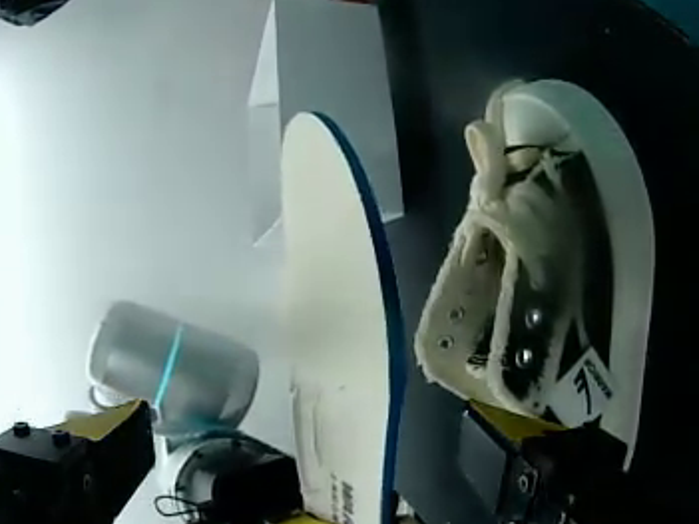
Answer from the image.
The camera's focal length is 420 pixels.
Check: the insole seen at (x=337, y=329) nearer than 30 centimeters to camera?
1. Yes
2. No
1
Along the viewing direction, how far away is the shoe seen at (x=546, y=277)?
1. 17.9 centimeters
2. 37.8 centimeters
1
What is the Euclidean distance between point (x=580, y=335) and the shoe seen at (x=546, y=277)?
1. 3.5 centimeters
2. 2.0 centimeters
1
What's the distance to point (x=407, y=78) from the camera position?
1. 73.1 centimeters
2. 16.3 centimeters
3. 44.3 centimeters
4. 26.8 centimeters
3
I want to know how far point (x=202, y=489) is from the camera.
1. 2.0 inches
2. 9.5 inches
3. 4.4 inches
2
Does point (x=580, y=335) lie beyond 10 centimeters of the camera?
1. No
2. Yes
2
